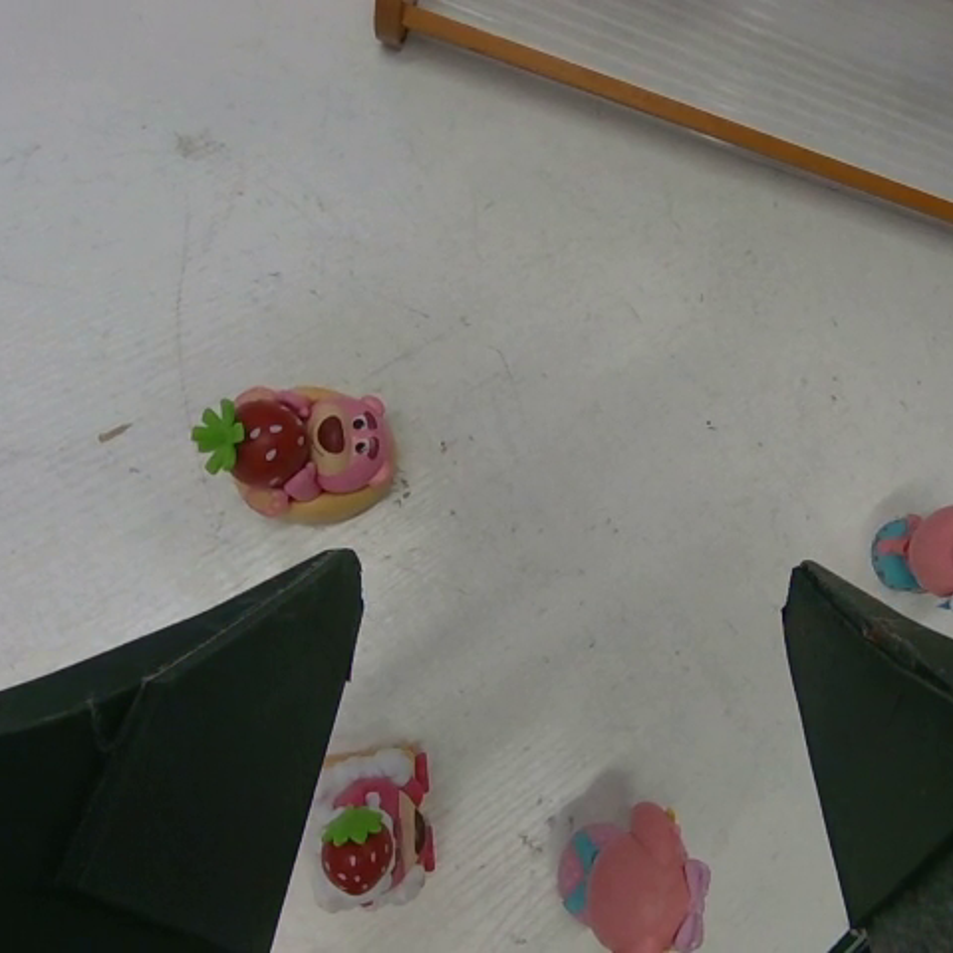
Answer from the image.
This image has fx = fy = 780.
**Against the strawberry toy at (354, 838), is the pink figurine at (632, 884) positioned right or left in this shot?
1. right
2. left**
1. right

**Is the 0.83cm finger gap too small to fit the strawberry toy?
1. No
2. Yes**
2. Yes

